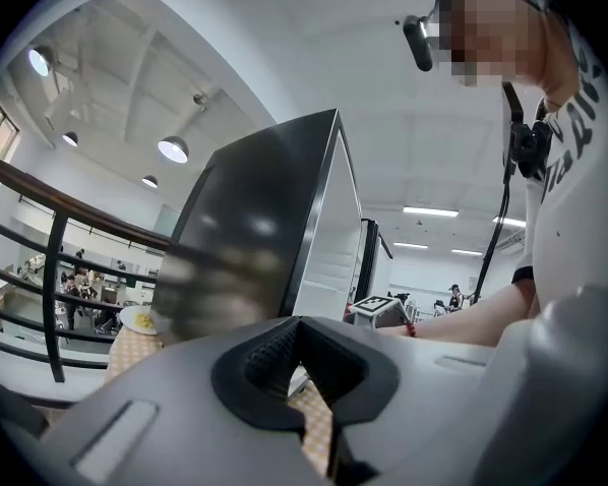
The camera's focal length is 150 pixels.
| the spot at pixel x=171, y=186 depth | 2.63 meters |
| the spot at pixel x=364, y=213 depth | 4.61 meters |
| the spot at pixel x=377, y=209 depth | 4.24 meters |
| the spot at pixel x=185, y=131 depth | 2.23 meters |
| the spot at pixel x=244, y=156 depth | 0.25 meters |
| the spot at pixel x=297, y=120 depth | 0.22 meters |
